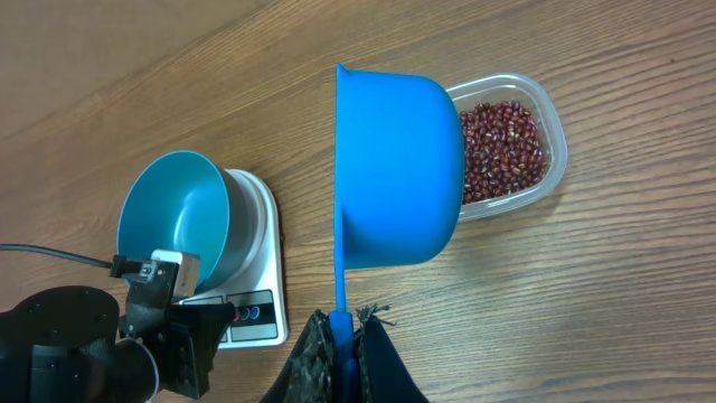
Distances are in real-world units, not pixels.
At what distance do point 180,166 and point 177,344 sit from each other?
0.655 ft

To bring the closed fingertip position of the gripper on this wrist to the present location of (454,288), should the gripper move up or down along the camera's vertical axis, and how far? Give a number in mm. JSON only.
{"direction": "down", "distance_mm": 53}

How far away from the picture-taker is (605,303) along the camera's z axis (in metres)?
0.308

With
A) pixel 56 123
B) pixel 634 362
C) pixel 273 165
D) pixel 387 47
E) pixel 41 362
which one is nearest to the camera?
pixel 41 362

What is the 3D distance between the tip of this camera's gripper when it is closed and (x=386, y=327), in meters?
0.302

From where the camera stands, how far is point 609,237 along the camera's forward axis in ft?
1.038

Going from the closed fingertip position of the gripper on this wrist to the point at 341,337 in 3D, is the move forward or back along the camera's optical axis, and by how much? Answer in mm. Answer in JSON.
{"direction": "back", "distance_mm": 18}

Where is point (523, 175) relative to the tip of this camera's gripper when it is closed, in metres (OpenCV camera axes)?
(0.145, -0.056, 0.216)

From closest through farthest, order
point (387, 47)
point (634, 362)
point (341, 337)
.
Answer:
point (341, 337) < point (634, 362) < point (387, 47)

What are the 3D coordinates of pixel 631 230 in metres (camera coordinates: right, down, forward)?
(0.239, 0.026, 0.311)

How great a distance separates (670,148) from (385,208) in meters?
0.349

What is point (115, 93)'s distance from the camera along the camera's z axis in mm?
654

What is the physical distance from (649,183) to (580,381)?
181mm

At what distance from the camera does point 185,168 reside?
425mm

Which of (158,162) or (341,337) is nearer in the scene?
(341,337)

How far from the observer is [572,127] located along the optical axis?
0.346 meters

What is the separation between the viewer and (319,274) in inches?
16.60

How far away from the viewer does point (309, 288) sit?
0.423 metres

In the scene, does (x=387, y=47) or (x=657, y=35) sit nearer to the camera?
(x=657, y=35)

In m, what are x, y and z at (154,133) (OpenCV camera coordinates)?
(-0.325, -0.108, 0.587)

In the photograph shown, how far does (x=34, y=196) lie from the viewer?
69.2 centimetres

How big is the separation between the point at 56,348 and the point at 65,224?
0.538 metres

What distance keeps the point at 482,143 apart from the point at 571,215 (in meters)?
0.106

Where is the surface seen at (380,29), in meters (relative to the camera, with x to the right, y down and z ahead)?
(0.033, -0.214, 0.455)

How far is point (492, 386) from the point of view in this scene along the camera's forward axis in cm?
32.9

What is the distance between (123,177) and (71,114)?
23.4 cm

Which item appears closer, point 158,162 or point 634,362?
point 634,362
